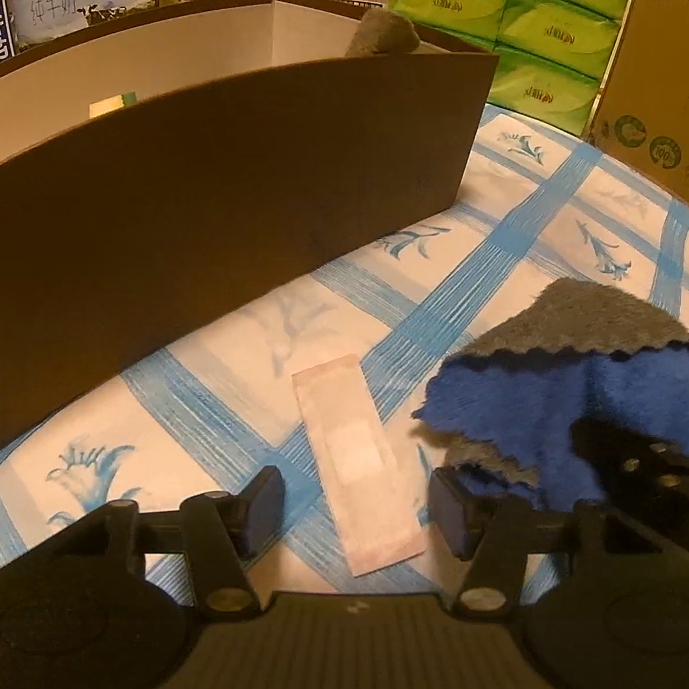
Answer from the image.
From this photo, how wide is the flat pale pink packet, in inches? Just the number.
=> 1.2
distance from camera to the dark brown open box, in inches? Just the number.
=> 5.9
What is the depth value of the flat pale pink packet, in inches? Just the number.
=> 6.8
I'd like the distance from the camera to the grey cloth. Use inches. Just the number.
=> 5.8
